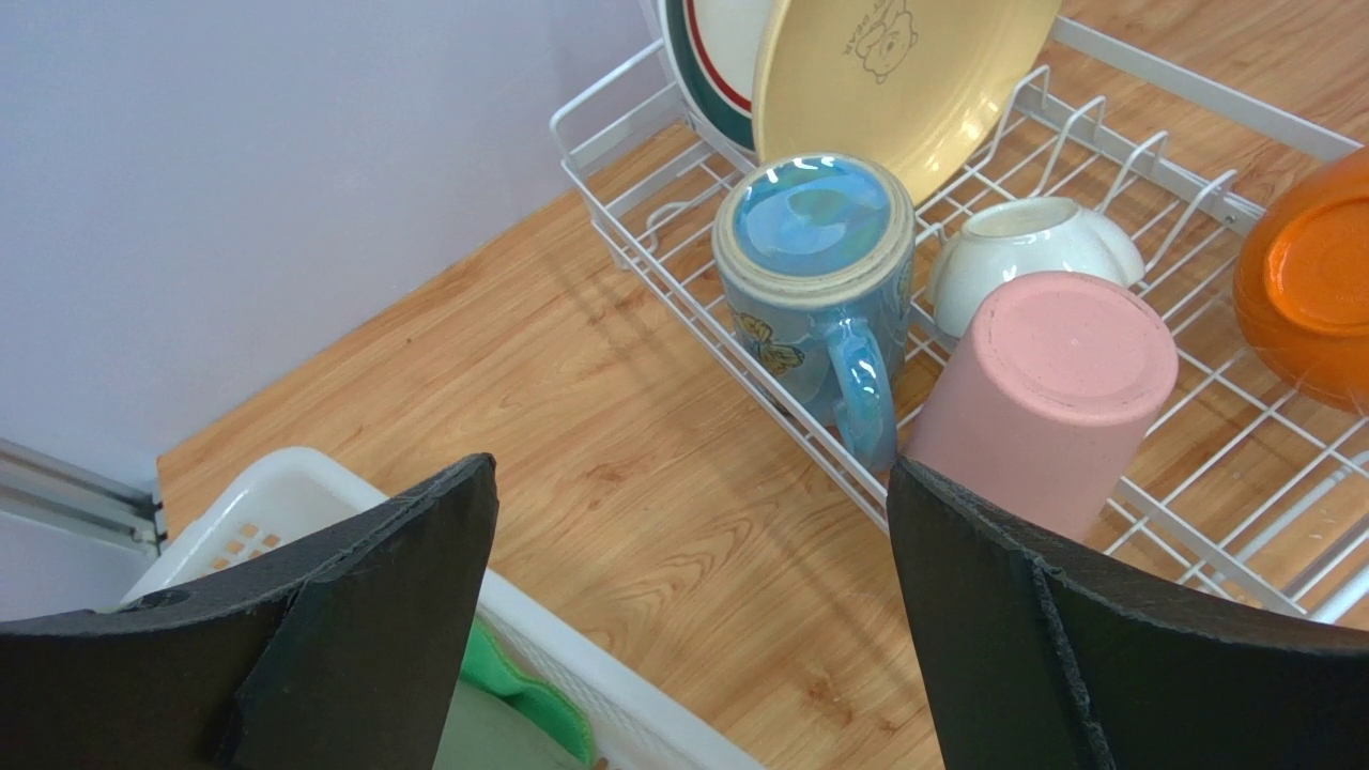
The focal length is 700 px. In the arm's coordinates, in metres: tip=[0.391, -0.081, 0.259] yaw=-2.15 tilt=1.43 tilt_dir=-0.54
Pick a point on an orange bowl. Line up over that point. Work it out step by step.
Orange bowl: pixel (1310, 273)
Spot straight below the gripper: (820, 672)
Gap right in the picture ≈ 0.218 m
Gap up in the picture ≈ 0.125 m
Picture right, in the arm's axes = (cos(yaw), sin(yaw)) = (cos(-2.15), sin(-2.15)) = (-0.547, -0.837)
Picture up, in the arm's axes = (-sin(yaw), cos(yaw)) = (0.837, -0.547)
Move = gap right * picture right + gap up * picture up = 0.218 * (-0.547, -0.837) + 0.125 * (0.837, -0.547) = (-0.015, -0.251) m
Goal = tip + move = (0.391, -0.081) + (-0.015, -0.251) = (0.376, -0.332) m
Length of the move = sqrt((-0.015)^2 + (-0.251)^2) = 0.251 m
Already lined up (within 0.02 m)? 0.251 >= 0.02, so no
